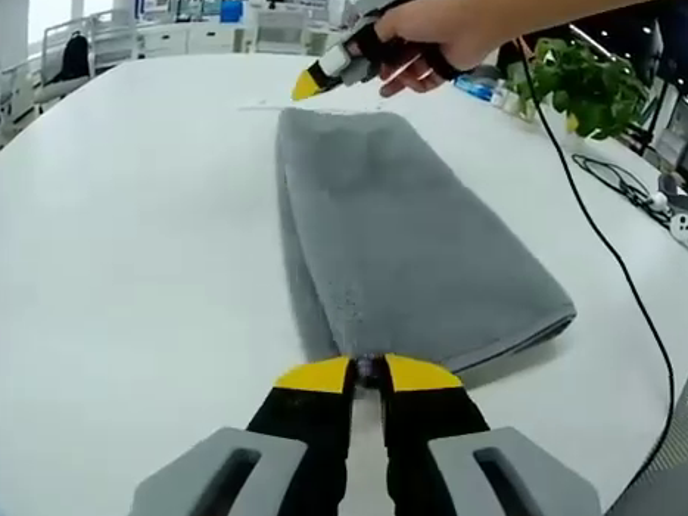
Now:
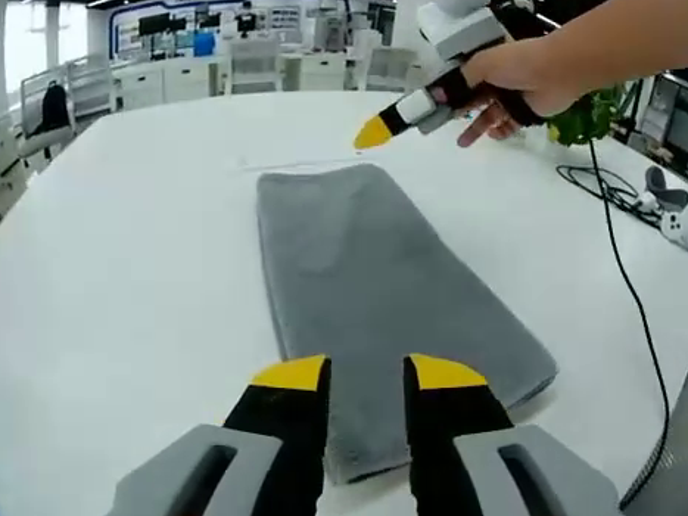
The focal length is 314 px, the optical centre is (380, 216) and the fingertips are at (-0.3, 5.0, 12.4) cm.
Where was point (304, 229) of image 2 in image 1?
[326, 154]
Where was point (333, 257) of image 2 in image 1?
[354, 179]
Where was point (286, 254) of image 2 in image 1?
[308, 173]
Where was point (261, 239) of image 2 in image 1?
[281, 163]
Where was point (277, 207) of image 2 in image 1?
[301, 133]
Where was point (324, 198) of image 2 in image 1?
[347, 131]
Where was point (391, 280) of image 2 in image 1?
[406, 204]
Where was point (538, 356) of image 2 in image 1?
[552, 291]
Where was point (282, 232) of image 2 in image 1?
[305, 154]
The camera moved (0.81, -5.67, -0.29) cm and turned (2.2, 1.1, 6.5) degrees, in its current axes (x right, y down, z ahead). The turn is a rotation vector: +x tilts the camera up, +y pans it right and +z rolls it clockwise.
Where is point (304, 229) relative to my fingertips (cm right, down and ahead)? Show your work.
Same point in image 1: (326, 154)
Lens distortion: small
Without the rotation = (326, 154) rotated by (-2.2, -1.1, -6.5) degrees = (314, 173)
Disparity in y = 173 - 229 = -56 px
Pixels from centre = 173 - 216 = -43 px
Depth = (focal length · move down - pixels from centre · move ahead) / disparity = (314 · (-5.67) - (-43) · (-0.29)) / (-56) = (-1780.38 - 12.47) / (-56) = -1792.85 / (-56) = 32.0 cm
Right of the camera ≈ -7.9 cm
Down from the camera ≈ 1.3 cm
Offset = (right, down, depth) - fingertips = (-7.9, 1.3, 32.0) - (-0.3, 5.0, 12.4) = (-7.6, -3.7, 19.6) cm
Between the fingers? no
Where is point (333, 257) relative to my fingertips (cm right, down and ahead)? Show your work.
Same point in image 1: (354, 179)
Lens distortion: small
Without the rotation = (354, 179) rotated by (-2.2, -1.1, -6.5) degrees = (345, 195)
Disparity in y = 195 - 257 = -62 px
Pixels from centre = 195 - 216 = -21 px
Depth = (focal length · move down - pixels from centre · move ahead) / disparity = (314 · (-5.67) - (-21) · (-0.29)) / (-62) = (-1780.38 - 6.09) / (-62) = -1786.47 / (-62) = 28.8 cm
Right of the camera = (x - centre x) · depth / focal length = (333 - 380) · 28.8 / 314 = -4.3 cm
Down from the camera = (y - centre y) · depth / focal length = (257 - 216) · 28.8 / 314 = 3.8 cm
Offset = (right, down, depth) - fingertips = (-4.3, 3.8, 28.8) - (-0.3, 5.0, 12.4) = (-4.0, -1.2, 16.4) cm
Between the fingers? no
